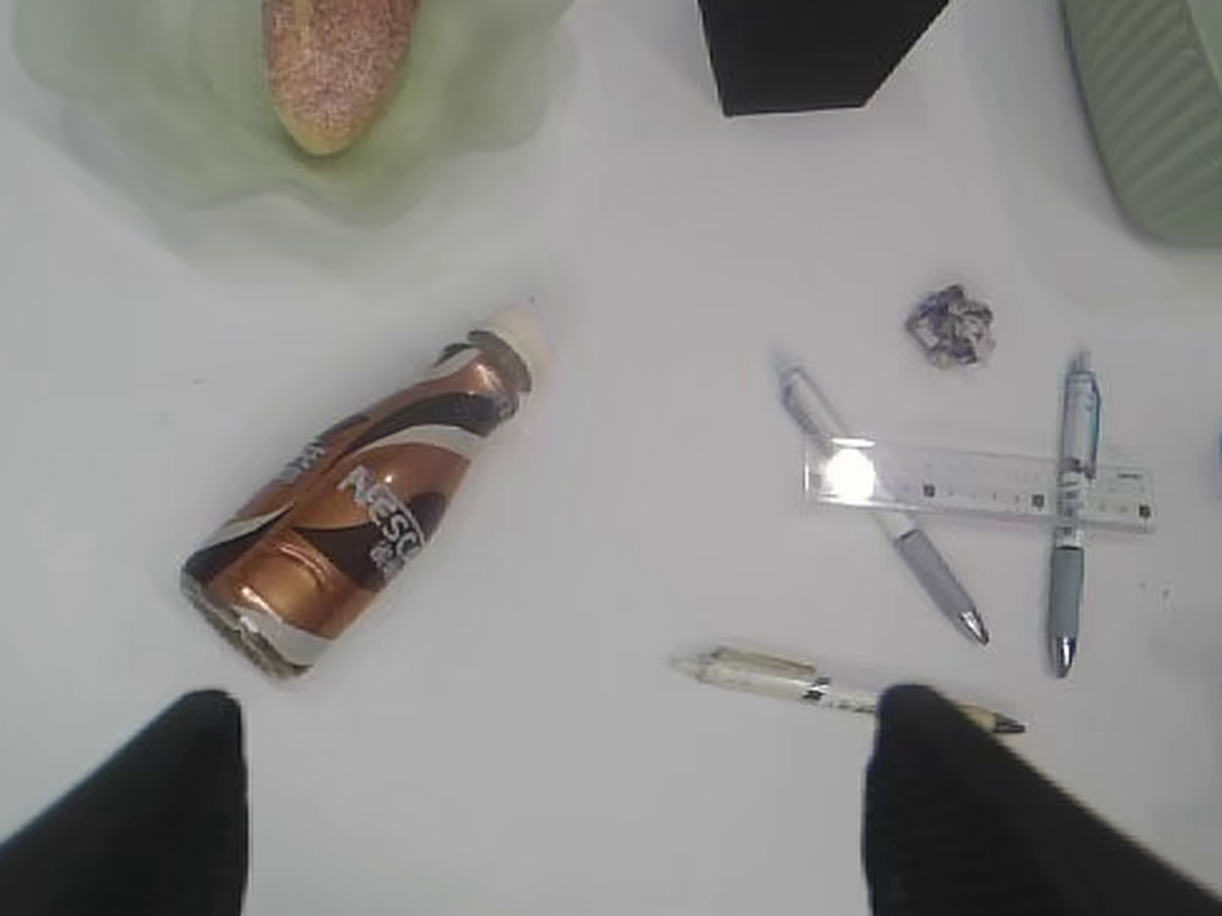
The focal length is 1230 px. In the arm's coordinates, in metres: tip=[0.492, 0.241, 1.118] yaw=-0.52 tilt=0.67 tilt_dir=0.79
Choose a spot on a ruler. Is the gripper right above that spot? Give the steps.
Ruler: pixel (861, 473)
Spot straight below the gripper: (348, 795)
Gap right in the picture ≈ 0.210 m
Gap up in the picture ≈ 0.134 m
Picture right, in the arm's axes = (cos(yaw), sin(yaw)) = (cos(-0.52), sin(-0.52)) = (0.868, -0.497)
Picture up, in the arm's axes = (-sin(yaw), cos(yaw)) = (0.497, 0.868)
Move = gap right × picture right + gap up × picture up = 0.210 × (0.868, -0.497) + 0.134 × (0.497, 0.868) = (0.249, 0.012) m
Goal = tip + move = (0.492, 0.241) + (0.249, 0.012) = (0.741, 0.253) m
Distance to move = √(0.249² + 0.012²) = 0.249 m
Lined up (within 0.02 m)? 0.249 ≥ 0.02, so no
